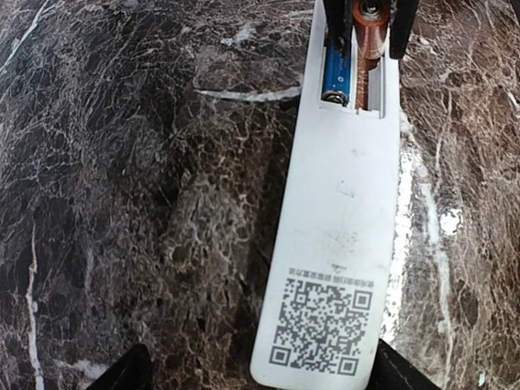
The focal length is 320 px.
> If the photo is rotated 90 degrees clockwise, which ends up farther right: the blue battery seen at (x=337, y=66) or the white remote control? Return JSON.
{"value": "the blue battery"}
> Taking the top-left corner as the origin, which would have the minimum y pixel coordinate, the blue battery seen at (x=337, y=66) or the white remote control? Return JSON.
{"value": "the blue battery"}
